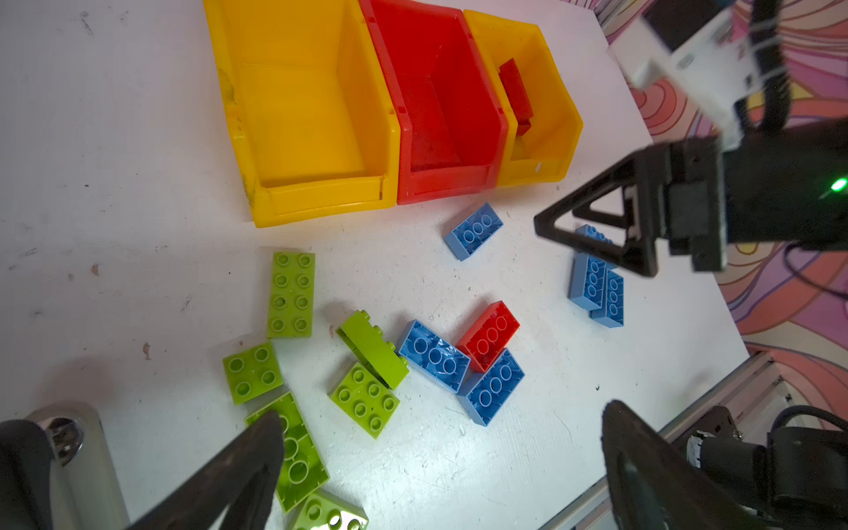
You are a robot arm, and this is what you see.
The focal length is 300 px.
A horizontal line sweeps down the photo from the top edge. Which of the lime green brick at pixel (251, 369) or the lime green lego at pixel (293, 274) does it touch first? Answer: the lime green lego
Which gripper side, right or left, should face away from the lime green brick at pixel (251, 369) for a sideways push, as the camera sees it? Answer: right
Which way should the gripper move sideways to back away from the lime green lego at pixel (293, 274), left or right, from the camera's view? Answer: right
If you read the photo like a line of Hebrew text, does the lime green brick at pixel (251, 369) come after or before the middle? Answer: after
